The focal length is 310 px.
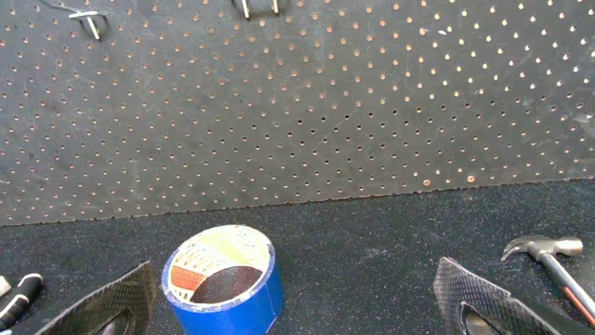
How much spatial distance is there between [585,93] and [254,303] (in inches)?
15.09

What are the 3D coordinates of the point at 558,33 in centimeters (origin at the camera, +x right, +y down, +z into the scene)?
(25.1, -13.2, 29.0)

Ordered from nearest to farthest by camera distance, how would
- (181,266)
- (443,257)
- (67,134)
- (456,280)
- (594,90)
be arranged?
(456,280) < (181,266) < (443,257) < (594,90) < (67,134)

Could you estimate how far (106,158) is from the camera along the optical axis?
1.201 ft

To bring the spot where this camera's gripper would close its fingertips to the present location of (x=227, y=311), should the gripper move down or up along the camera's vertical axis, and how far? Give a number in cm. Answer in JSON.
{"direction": "down", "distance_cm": 6.6}

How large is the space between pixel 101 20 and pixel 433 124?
360mm

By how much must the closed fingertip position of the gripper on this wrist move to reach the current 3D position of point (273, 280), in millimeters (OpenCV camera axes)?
(-17, 54, 135)

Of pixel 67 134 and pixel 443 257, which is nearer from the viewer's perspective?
pixel 443 257

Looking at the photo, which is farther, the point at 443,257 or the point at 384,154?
the point at 384,154

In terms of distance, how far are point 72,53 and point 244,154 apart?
0.21 metres

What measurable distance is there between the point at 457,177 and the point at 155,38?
36.6cm

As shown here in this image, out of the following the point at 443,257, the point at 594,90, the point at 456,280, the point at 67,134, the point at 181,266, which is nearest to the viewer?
the point at 456,280

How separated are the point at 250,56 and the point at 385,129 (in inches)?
6.48

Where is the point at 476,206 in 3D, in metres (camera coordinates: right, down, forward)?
(0.200, 0.039, 0.335)

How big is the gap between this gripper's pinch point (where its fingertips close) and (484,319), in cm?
5.3

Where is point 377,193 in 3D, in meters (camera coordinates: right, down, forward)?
(0.100, 0.027, 0.371)

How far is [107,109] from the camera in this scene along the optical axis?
0.34 metres

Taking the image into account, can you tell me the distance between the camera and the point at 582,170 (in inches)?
13.63

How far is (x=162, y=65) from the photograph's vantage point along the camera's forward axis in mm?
318

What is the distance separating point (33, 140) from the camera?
35.9cm

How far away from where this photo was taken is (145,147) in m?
0.36

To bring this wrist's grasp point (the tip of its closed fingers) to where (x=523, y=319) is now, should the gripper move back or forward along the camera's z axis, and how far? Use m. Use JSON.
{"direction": "back", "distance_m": 0.035}

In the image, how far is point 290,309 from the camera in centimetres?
25.6

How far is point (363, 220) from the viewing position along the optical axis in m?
0.34

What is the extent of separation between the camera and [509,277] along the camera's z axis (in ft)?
0.84

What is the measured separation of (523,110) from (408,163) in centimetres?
12.9

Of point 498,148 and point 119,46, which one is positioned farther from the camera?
point 498,148
